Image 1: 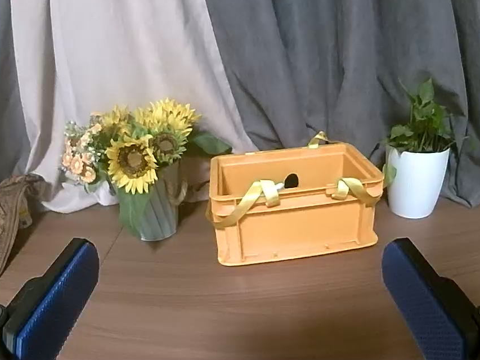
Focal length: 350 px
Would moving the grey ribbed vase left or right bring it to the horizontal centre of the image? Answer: right
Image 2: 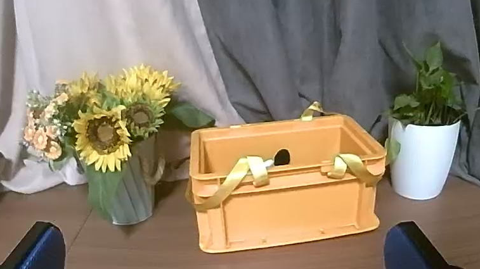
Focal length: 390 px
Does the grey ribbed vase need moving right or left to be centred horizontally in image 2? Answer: right
